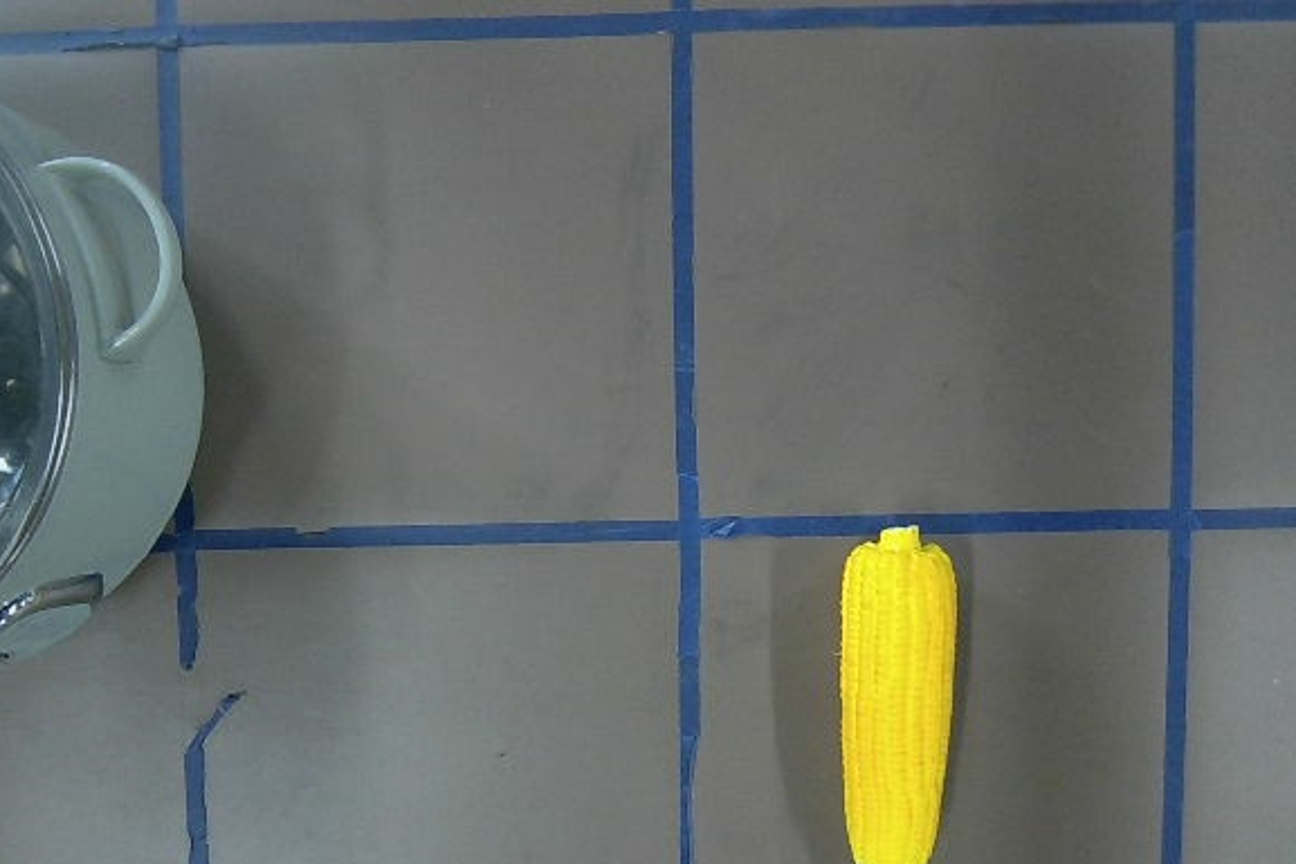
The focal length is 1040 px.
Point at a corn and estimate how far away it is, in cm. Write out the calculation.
Pixel: (897, 589)
Endpoints: (843, 726), (949, 729)
Size in pixels = √((949 - 843)² + (729 - 726)²) = 106 px
Real size ≈ 4.7 cm
Depth = focal length × real size / size in pixels = 1040 × 4.7 / 106 = 46.1 cm
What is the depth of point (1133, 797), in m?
0.508
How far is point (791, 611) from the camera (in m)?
0.502
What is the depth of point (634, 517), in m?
0.500
